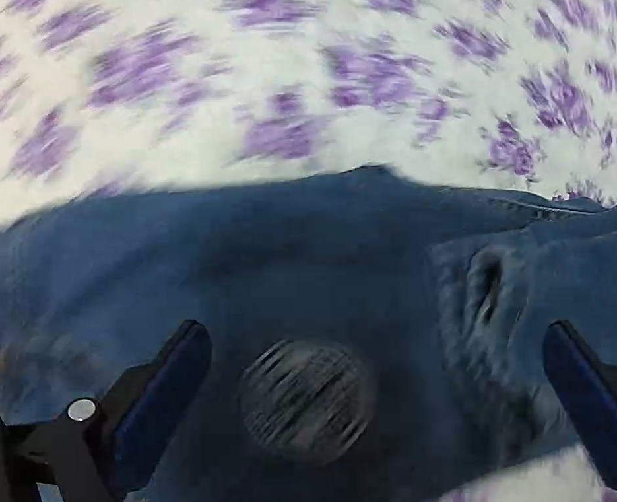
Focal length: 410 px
Query: For my depth test, please say which of point [437, 59] and point [297, 492] is the farther object.
Result: point [437, 59]
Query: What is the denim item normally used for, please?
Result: Wearing as clothing
Query: Compare the depth of the spot at pixel [312, 70] and the jeans at pixel [260, 281]. Which is farther?
Result: the spot at pixel [312, 70]
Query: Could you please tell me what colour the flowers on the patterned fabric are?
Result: Purple
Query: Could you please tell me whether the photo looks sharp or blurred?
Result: Blurred by motion
